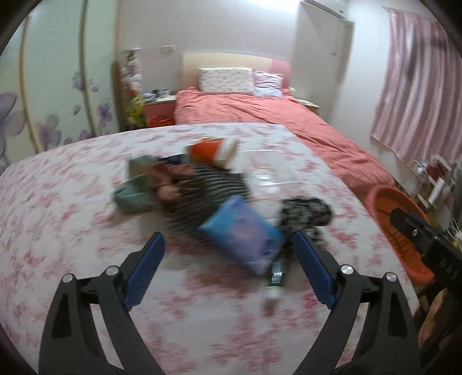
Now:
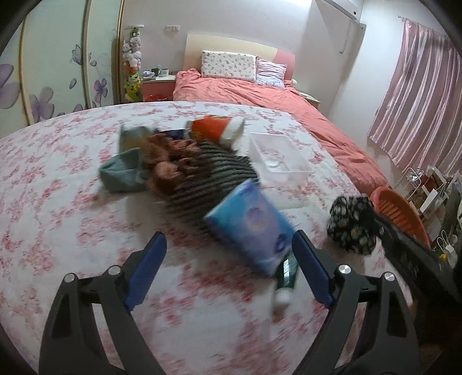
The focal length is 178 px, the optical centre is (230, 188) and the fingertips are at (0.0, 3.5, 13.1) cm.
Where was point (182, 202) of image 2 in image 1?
[182, 217]
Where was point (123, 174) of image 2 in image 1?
[134, 197]
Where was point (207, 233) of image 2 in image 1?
[206, 242]
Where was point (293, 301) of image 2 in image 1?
[283, 298]
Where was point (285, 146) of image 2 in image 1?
[276, 160]
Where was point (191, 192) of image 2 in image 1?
[189, 209]
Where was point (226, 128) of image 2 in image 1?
[218, 151]
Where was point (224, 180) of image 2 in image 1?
[217, 197]
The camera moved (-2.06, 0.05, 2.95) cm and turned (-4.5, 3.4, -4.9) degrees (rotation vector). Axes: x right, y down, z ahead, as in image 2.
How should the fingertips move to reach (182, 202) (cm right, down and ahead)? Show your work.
Same point in image 1: (182, 217)
Lens distortion: small
With the camera's turn undone = (182, 217) rotated by (4.5, -3.4, 4.9) degrees = (169, 199)
Shift in x = 169 − 182 = -13 px
Pixels from centre = 169 − 230 = -61 px
Depth = (focal length × move right − pixels from centre × move ahead) ÷ shift = (178 × (-2.06) − (-61) × 2.95) ÷ (-13) = (-366.68 − (-179.95)) ÷ (-13) = -186.73 ÷ (-13) = 14.4 cm
Right of the camera = (x − centre x) × depth ÷ focal length = (182 − 230) × 14.4 ÷ 178 = -3.9 cm
Down from the camera = (y − centre y) × depth ÷ focal length = (202 − 188) × 14.4 ÷ 178 = 1.1 cm
Offset = (right, down, depth) − fingertips = (-3.9, 1.1, 14.4) − (0.0, 3.5, 13.1) = (-3.9, -2.4, 1.3) cm
If I closed now, would that point be between the fingertips? no
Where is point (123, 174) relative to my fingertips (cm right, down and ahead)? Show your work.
Same point in image 1: (134, 197)
Lens distortion: too large to triangulate
Depth by eye ≈ 17.1 cm
Right of the camera ≈ -11.8 cm
Down from the camera ≈ -1.6 cm
Offset = (right, down, depth) − fingertips = (-11.8, -1.6, 17.1) − (0.0, 3.5, 13.1) = (-11.8, -5.1, 4.0) cm
If I closed now, would that point be between the fingertips? no
